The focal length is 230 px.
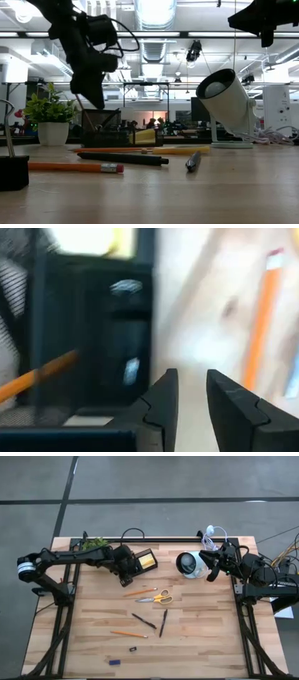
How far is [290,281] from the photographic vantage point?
0.644 ft

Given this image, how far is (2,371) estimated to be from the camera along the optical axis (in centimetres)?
18.7

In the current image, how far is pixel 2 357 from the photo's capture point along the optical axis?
0.187 m

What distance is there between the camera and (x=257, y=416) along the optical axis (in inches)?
2.36

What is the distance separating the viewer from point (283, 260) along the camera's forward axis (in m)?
0.196

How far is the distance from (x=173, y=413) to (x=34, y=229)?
0.584ft

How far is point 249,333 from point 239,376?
0.126 ft

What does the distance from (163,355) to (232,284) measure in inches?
3.46

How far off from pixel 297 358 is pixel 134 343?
0.482 ft

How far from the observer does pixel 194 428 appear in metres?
0.191

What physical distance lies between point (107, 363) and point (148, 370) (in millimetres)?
32

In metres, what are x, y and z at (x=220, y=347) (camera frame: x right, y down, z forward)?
(0.062, 0.006, 0.194)

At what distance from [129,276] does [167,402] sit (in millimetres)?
122

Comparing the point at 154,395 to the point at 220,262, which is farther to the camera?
the point at 220,262

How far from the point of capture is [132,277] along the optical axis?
17.1cm

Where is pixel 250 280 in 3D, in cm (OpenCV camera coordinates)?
(9.1, -5.3, 19.6)

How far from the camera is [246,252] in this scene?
19.6 centimetres

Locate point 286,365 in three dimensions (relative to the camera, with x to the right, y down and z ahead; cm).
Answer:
(12.4, 2.3, 19.4)

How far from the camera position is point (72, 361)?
170 mm

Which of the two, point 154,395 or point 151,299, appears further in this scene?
point 151,299

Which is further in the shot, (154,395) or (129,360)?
(129,360)
